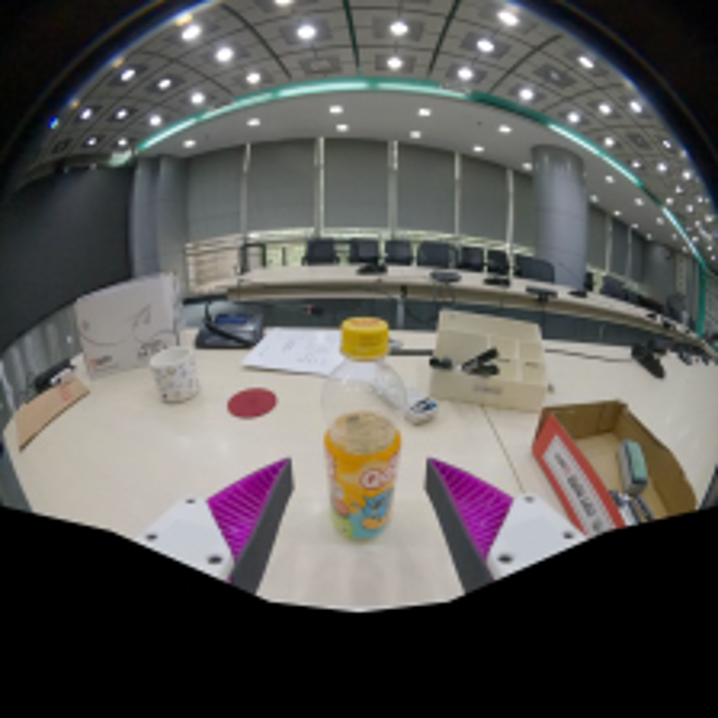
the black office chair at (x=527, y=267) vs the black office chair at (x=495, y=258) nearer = The black office chair at (x=527, y=267)
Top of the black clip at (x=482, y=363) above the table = 94 millimeters
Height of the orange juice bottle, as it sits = 210 millimeters
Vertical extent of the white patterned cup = 85 millimeters
